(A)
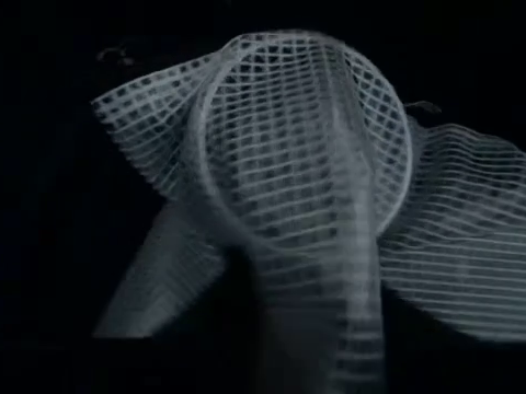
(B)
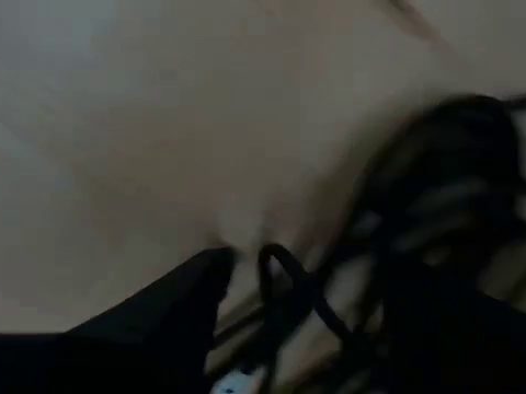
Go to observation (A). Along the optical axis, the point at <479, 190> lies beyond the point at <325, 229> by 0.047 metres.
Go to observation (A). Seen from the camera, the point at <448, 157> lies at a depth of 0.151 metres.
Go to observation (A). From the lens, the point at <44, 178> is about 0.121 metres away.
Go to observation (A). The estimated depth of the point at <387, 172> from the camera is 0.137 metres.
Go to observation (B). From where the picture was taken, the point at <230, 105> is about 0.084 metres away.
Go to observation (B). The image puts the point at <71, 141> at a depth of 0.091 metres.
